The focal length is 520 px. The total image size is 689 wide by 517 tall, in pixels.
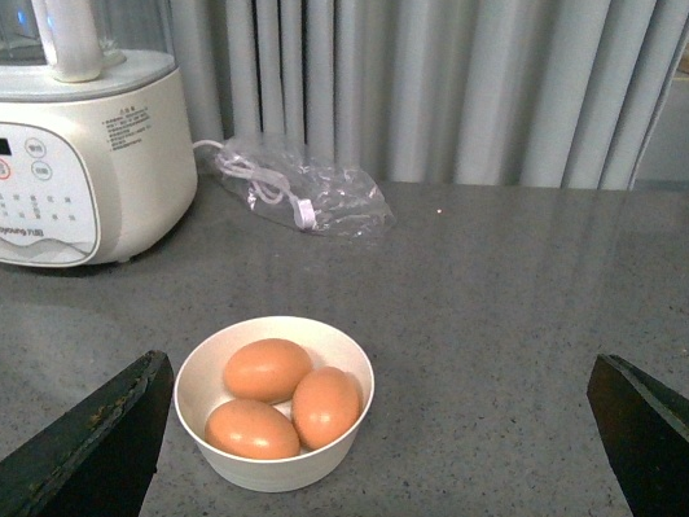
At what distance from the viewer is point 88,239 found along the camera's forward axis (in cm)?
44.3

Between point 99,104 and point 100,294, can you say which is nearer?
point 99,104

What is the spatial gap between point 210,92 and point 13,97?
0.29 metres

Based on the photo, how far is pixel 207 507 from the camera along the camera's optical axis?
0.948 ft

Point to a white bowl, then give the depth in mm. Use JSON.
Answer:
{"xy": [347, 433], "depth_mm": 288}

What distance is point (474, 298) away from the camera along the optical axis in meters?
0.47

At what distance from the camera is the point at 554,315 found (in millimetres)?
454

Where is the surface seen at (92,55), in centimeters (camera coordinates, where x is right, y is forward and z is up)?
(-20.6, 41.2, 16.7)

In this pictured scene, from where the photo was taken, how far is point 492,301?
471mm

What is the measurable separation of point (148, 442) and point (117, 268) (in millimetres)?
455

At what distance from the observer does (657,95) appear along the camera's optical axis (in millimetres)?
631

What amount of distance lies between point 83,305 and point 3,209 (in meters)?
0.11

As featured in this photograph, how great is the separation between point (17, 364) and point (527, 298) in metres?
0.43

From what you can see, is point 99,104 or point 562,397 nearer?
point 562,397

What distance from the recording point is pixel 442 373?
1.268ft

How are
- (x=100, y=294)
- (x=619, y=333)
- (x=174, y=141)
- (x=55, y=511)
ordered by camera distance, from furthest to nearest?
(x=174, y=141) → (x=100, y=294) → (x=619, y=333) → (x=55, y=511)

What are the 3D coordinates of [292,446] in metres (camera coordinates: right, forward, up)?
(-0.029, 0.289, -0.105)

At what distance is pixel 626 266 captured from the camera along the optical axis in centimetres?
52.9
